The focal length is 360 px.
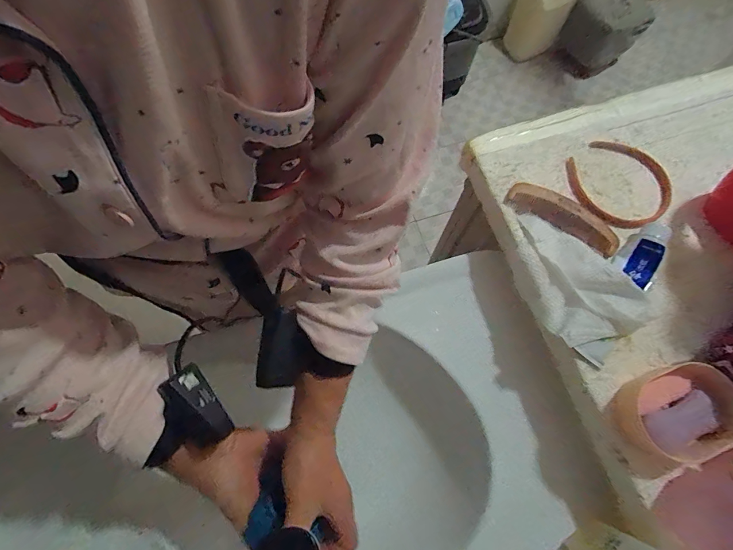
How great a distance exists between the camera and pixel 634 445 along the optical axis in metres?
0.391

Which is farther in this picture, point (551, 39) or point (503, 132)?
point (551, 39)

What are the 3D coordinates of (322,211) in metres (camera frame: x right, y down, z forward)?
(-0.038, -0.055, 0.310)

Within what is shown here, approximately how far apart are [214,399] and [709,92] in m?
0.816

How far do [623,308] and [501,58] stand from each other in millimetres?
1848

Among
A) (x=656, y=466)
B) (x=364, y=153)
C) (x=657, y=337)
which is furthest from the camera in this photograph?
(x=657, y=337)

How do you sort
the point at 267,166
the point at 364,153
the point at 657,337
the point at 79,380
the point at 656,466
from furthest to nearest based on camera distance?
the point at 657,337 > the point at 656,466 > the point at 79,380 > the point at 364,153 > the point at 267,166

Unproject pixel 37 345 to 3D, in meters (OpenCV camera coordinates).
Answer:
(-0.232, 0.049, 0.250)

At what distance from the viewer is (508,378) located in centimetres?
50.1

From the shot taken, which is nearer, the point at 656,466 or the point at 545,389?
the point at 656,466

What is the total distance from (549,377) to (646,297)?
0.487 feet

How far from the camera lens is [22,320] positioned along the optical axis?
25.9 cm

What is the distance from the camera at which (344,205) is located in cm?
30.7

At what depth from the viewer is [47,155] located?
16.2 centimetres

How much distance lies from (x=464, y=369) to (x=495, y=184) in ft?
0.876

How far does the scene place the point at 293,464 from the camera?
32.3 cm

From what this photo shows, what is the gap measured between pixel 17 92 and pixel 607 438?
1.860ft

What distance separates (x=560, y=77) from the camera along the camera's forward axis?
1662 mm

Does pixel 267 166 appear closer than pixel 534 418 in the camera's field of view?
Yes

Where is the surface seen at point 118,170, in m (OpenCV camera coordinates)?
(-0.121, -0.051, 0.174)

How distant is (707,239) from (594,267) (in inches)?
7.62

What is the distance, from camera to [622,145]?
1.709ft

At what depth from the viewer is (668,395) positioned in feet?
1.326
